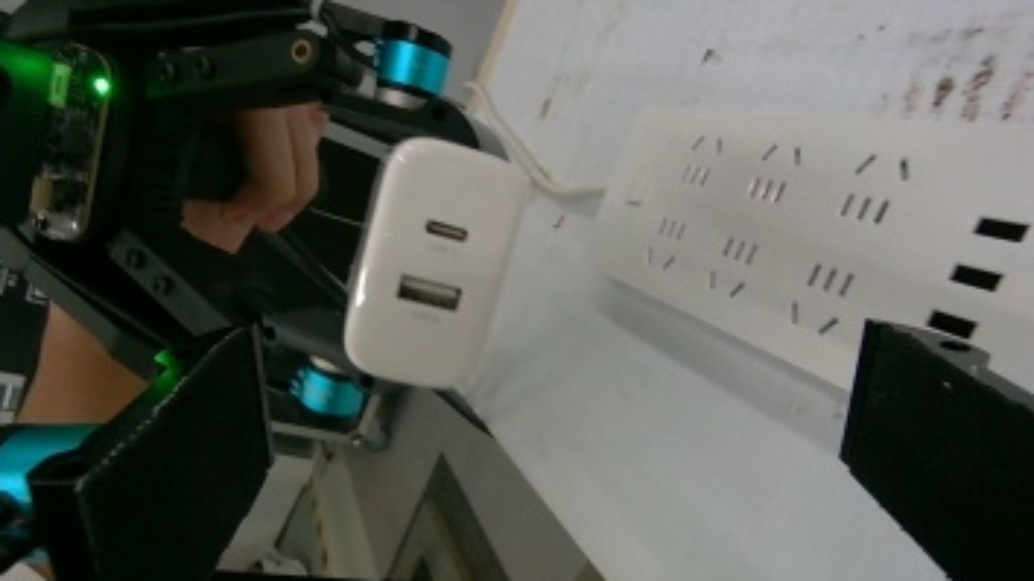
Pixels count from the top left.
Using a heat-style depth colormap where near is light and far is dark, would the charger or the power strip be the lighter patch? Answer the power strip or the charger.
the charger
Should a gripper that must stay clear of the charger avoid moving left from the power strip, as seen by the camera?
yes
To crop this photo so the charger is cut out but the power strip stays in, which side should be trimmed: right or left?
left
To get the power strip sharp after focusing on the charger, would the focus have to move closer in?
no
